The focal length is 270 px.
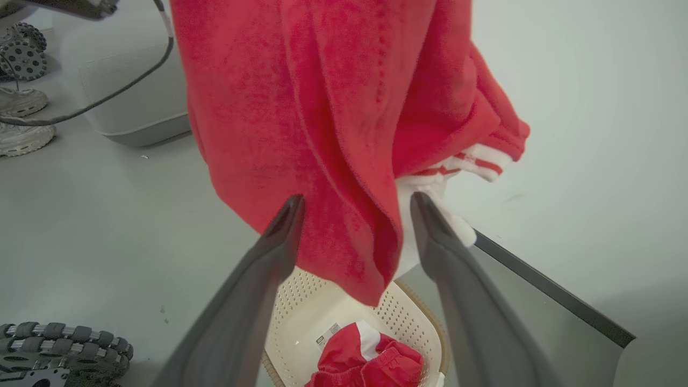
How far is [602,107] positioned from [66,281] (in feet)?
3.541

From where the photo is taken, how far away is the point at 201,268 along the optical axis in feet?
2.059

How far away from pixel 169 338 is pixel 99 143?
856mm

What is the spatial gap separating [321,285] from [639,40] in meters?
0.569

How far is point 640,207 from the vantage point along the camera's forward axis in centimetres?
37.8

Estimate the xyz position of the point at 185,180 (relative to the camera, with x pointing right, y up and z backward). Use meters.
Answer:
(-0.510, 0.033, -0.837)

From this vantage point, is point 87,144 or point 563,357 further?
point 87,144

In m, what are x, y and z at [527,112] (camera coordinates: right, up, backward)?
(0.318, 0.136, -0.458)

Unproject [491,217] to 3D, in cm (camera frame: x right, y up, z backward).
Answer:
(33.1, -6.1, -60.0)

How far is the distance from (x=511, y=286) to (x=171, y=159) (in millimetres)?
1093

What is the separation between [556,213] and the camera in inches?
19.02

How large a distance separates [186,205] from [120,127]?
0.290 m

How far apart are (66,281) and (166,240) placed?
216 millimetres

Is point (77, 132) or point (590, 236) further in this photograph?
point (77, 132)

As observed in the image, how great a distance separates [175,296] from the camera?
0.574m

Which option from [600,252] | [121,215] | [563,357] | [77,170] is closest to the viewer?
[600,252]

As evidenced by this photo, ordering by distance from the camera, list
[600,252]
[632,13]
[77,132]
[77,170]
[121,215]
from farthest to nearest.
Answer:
[77,132] → [77,170] → [121,215] → [600,252] → [632,13]

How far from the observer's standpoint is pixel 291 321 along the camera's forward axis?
1.485ft

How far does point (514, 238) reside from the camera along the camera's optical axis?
57.4 centimetres

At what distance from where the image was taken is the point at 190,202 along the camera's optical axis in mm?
763

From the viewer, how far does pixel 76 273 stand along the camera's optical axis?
59.0 centimetres

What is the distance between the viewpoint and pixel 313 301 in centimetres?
47.1
